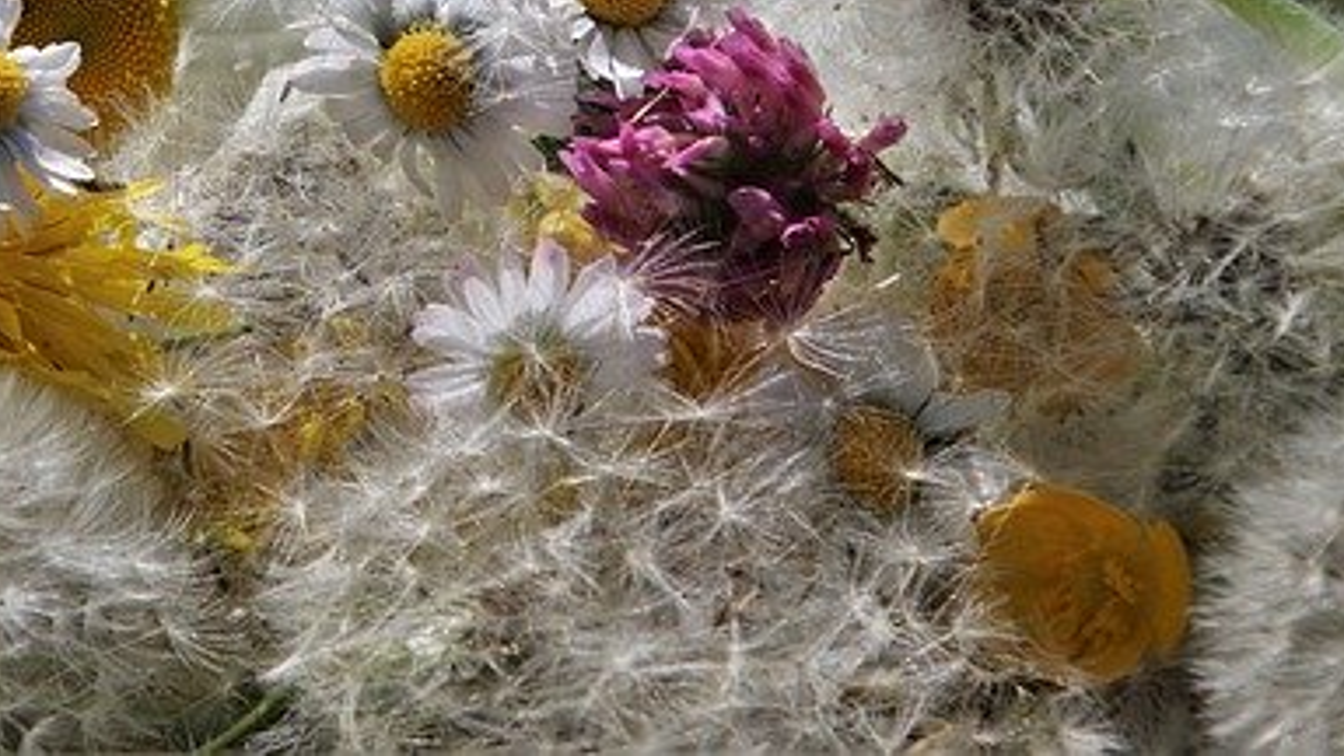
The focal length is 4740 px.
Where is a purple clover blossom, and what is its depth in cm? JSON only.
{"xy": [729, 176], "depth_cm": 35.5}
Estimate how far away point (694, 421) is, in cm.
35.2
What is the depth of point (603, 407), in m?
0.351
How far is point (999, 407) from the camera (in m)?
0.357
